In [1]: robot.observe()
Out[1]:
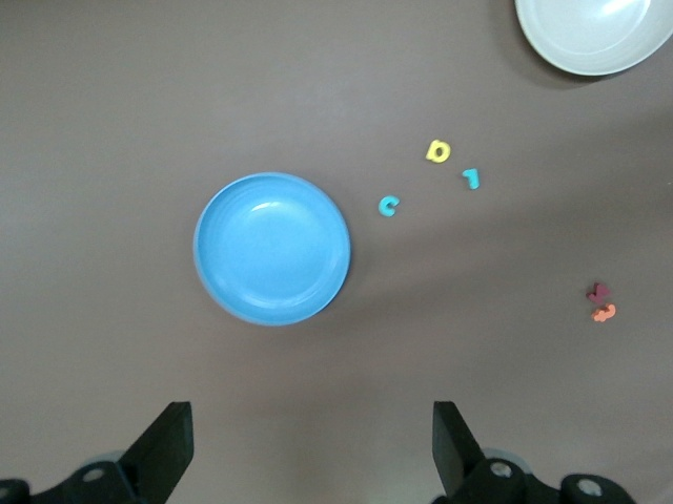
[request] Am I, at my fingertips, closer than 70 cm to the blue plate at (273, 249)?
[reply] Yes.
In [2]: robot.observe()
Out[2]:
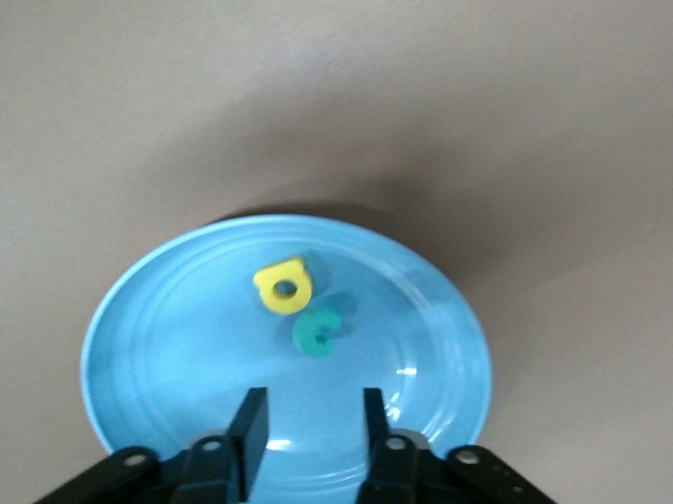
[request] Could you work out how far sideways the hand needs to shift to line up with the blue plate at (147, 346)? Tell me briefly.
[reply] For the blue plate at (147, 346): 8.4 cm to the left.
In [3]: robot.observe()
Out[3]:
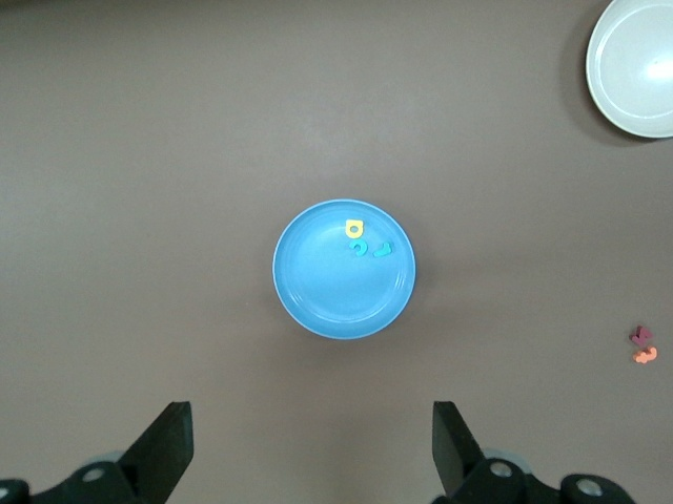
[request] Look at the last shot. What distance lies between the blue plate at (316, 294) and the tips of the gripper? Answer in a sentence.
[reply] The fingertips are 42.4 cm from the blue plate at (316, 294).
